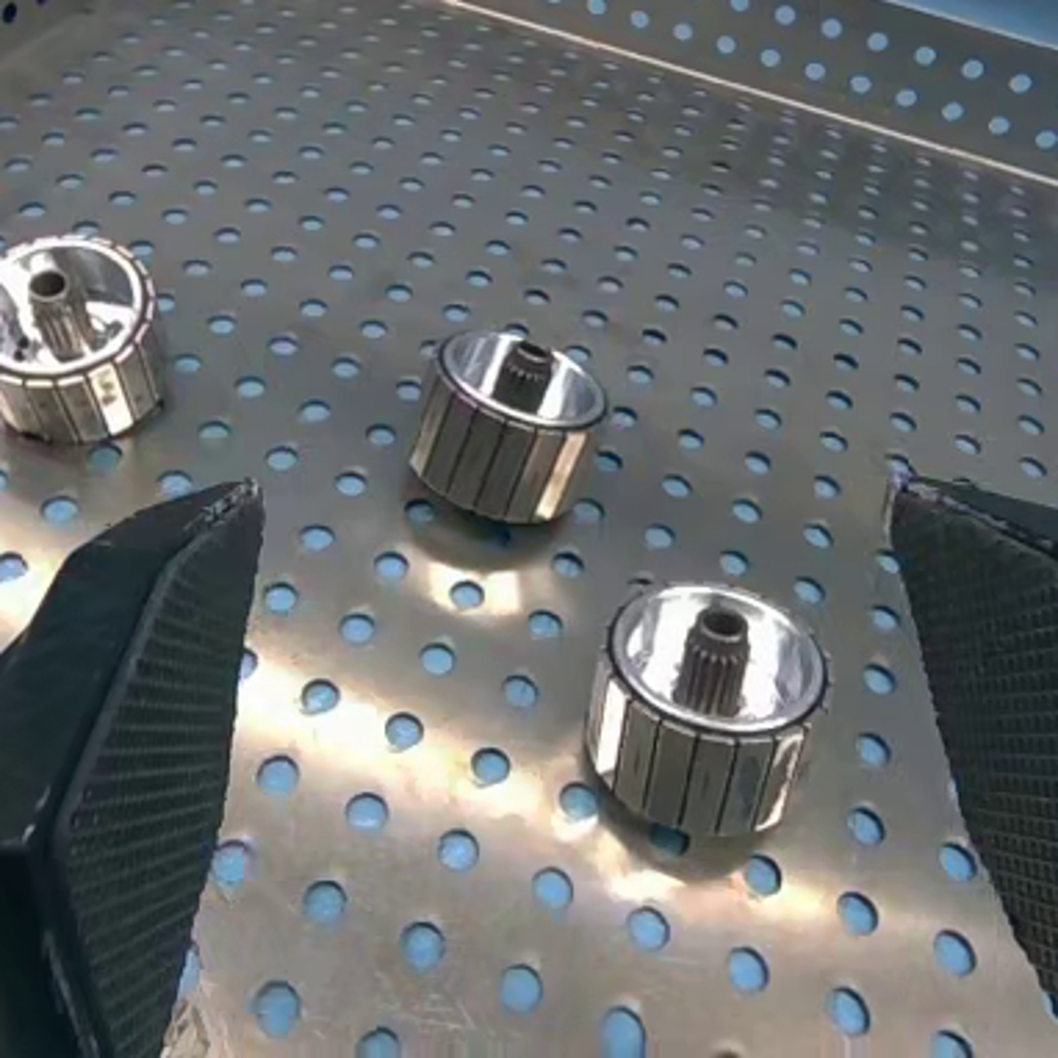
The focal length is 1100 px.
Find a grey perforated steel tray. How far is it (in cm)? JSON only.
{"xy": [350, 164], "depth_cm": 32.6}
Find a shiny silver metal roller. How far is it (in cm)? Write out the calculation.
Pixel: (56, 330)
Edges: (45, 238), (72, 441)
Size in the image = √((72 − 45)² + (441 − 238)²) = 205 px
Actual size ≈ 4.5 cm
Depth = focal length × actual size / size in the image = 1100 × 4.5 / 205 = 24.1 cm
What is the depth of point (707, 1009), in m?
0.17
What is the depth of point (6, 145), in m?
0.31
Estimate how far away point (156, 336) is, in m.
0.24
